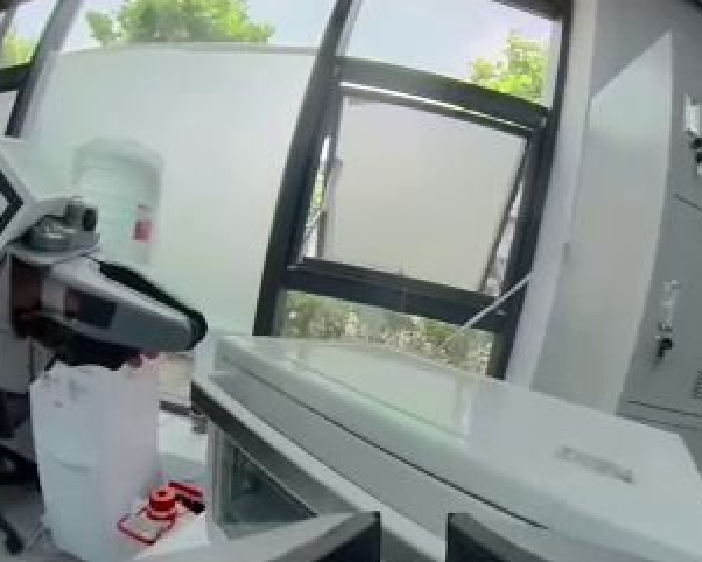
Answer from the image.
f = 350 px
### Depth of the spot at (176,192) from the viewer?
Roughly 56.8 in

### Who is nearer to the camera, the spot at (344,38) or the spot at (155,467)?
The spot at (155,467)

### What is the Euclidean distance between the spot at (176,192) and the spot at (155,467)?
Roughly 41.5 in

